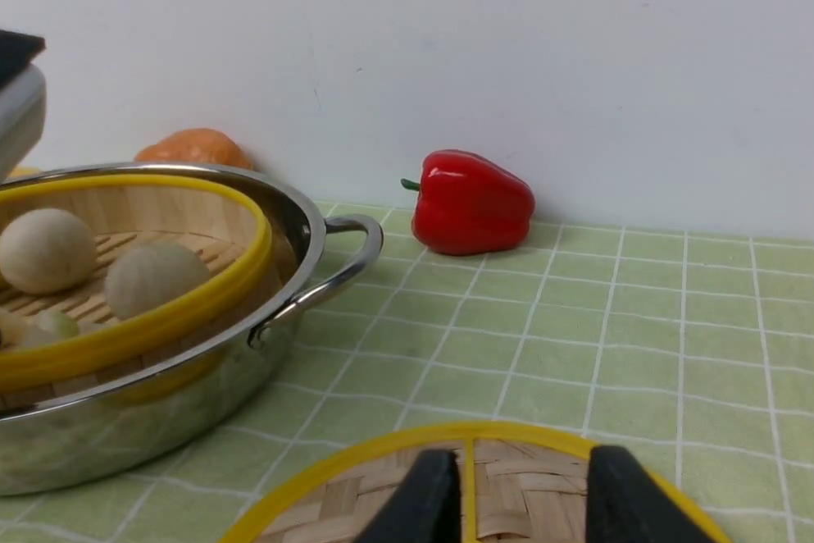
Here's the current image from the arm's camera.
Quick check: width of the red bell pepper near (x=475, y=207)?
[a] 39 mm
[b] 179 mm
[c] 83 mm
[c]
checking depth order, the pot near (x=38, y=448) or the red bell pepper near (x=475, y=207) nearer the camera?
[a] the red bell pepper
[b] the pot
[b]
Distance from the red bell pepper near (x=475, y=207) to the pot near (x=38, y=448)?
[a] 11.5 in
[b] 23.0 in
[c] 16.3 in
[a]
